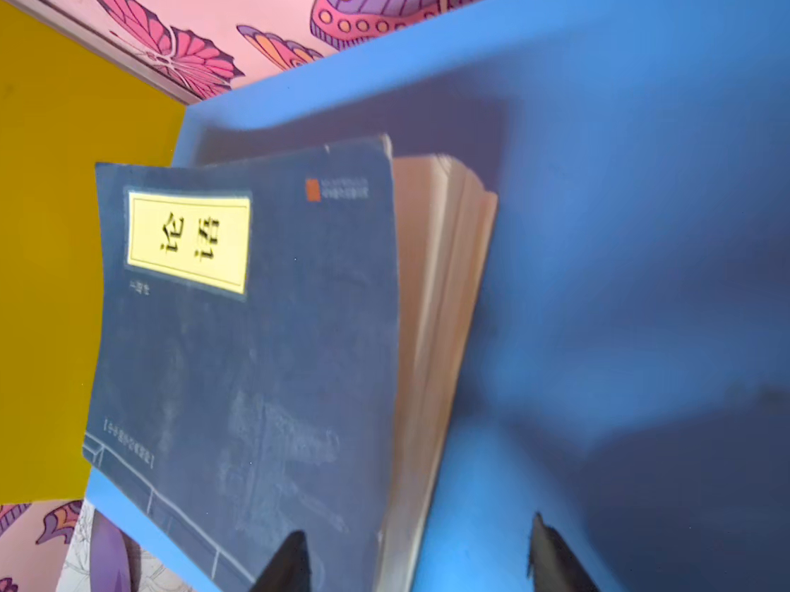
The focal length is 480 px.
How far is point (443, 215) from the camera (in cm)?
10.9
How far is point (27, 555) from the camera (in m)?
0.563
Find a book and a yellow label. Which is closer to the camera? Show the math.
Book: pixel (296, 269), depth ≈ 12.8 cm
Yellow label: pixel (187, 233), depth ≈ 17.1 cm
Depths: 12.8 < 17.1
Closer: book
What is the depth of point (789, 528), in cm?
8.4
